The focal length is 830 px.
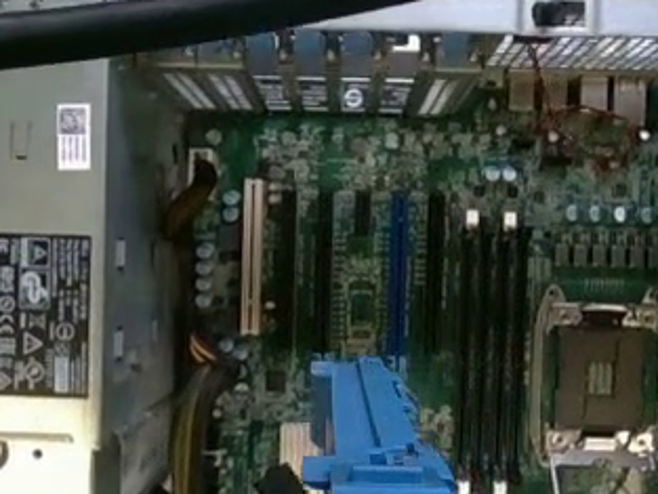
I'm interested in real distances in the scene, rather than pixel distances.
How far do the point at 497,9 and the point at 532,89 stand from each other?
14.4 cm

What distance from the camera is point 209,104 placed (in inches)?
17.66

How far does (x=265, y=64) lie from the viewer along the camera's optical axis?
14.60 inches

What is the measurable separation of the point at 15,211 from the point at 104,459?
0.348 feet

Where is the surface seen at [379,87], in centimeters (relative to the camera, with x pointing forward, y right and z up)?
(40.1, 2.4, 7.6)

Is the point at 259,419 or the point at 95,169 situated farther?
the point at 259,419

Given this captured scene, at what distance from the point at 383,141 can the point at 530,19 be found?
0.531ft

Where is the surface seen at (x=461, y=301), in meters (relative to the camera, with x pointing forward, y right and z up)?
(0.468, 0.075, -0.031)

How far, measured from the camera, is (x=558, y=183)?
47.1cm

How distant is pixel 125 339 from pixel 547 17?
0.22 m

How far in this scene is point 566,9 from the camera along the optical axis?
0.32 m

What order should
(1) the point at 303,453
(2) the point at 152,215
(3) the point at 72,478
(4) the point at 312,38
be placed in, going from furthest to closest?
(1) the point at 303,453, (2) the point at 152,215, (4) the point at 312,38, (3) the point at 72,478

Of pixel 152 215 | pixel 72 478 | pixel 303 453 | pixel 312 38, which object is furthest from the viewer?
pixel 303 453

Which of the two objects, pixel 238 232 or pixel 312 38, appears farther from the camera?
pixel 238 232

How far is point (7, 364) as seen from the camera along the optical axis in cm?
32.3

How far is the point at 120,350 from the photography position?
1.146 feet

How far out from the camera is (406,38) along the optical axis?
0.35 metres

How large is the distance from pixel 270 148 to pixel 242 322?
10.0 cm

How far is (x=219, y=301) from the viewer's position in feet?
1.54

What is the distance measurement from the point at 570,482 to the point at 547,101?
0.706 feet

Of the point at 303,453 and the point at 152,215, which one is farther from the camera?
the point at 303,453

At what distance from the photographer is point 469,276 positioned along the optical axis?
1.537 ft

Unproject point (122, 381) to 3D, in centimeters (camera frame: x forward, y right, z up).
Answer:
(35.4, -8.9, -5.8)
